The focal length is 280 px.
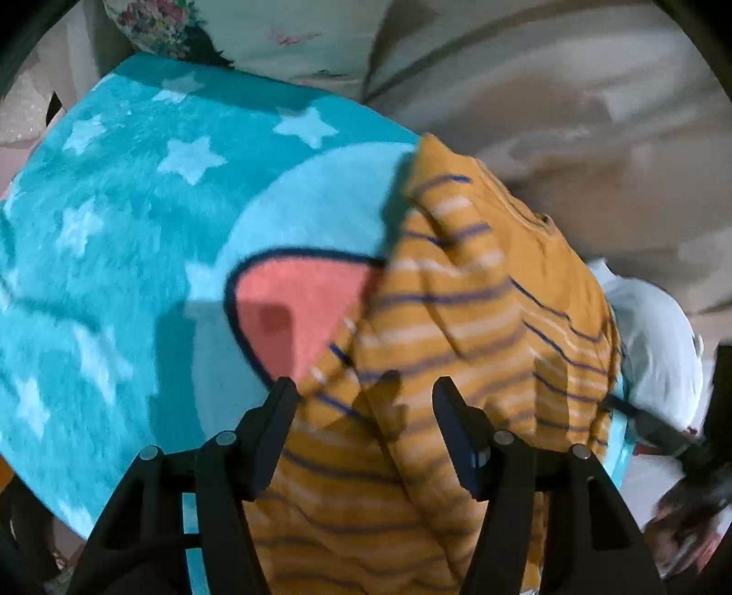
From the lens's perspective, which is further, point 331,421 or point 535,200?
point 535,200

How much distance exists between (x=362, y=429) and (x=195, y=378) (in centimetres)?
11.0

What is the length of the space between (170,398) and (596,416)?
18.14 inches

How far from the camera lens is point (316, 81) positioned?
20.5cm

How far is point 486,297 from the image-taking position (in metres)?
0.183

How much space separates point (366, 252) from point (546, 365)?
0.213 meters

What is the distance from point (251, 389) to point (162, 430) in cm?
7.0

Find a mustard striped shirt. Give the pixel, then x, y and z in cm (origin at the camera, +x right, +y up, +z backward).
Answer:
(481, 321), at (7.9, -0.9, -18.2)

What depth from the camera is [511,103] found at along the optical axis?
201mm

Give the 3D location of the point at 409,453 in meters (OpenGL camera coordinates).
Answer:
(0.027, -0.089, -0.154)

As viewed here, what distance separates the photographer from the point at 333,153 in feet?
0.686

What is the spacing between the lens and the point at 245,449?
0.234 feet

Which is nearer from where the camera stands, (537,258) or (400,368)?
(400,368)

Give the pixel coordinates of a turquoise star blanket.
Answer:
(115, 229)

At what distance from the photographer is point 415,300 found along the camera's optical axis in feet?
0.576

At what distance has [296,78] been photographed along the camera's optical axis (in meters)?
0.197

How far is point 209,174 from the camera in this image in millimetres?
169

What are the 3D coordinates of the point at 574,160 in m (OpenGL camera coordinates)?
(0.238, 0.168, -0.221)

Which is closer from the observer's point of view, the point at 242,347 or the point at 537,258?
the point at 242,347
